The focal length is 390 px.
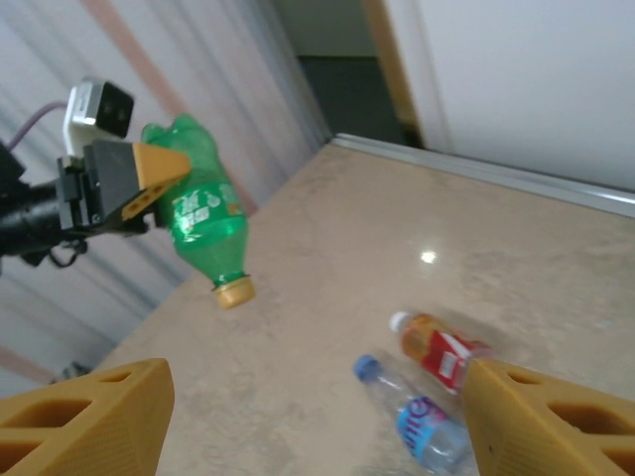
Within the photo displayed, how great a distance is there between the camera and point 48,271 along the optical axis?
68.8 centimetres

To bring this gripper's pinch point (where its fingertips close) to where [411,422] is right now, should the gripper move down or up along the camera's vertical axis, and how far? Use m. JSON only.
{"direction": "down", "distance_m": 0.148}

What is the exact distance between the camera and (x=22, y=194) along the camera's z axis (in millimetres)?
329

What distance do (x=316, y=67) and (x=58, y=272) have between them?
315.4 cm

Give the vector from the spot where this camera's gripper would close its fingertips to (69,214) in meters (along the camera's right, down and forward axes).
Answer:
(-0.184, -0.050, 0.197)

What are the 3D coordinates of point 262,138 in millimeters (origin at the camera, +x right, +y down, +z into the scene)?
(-118, -217, 872)

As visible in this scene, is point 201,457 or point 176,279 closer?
point 201,457

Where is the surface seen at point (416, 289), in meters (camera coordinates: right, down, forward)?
(0.143, 0.076, 0.554)

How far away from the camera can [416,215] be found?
2.122ft

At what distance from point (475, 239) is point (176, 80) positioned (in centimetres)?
59.1

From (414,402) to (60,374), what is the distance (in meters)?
0.716

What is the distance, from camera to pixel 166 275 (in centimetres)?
83.4

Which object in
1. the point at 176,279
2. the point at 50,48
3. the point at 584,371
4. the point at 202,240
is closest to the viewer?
the point at 202,240

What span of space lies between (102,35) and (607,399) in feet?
2.527

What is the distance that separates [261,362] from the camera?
1.903 feet

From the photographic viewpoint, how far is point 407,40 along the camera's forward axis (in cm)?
67.0

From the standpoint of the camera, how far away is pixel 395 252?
2.013ft

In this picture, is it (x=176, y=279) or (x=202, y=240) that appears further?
(x=176, y=279)

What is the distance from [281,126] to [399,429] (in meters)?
0.690

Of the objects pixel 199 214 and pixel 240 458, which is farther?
pixel 240 458

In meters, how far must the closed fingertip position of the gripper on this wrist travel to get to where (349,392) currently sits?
0.434

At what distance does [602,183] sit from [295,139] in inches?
23.95

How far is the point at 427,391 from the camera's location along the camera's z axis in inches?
17.96

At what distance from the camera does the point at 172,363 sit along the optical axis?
0.655m

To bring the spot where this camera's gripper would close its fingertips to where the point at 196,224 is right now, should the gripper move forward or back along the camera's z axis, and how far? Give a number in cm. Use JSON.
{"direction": "forward", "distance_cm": 19.9}

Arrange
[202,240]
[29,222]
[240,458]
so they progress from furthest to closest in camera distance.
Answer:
[240,458]
[29,222]
[202,240]

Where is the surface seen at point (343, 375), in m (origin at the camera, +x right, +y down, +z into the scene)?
(0.038, 0.184, 0.513)
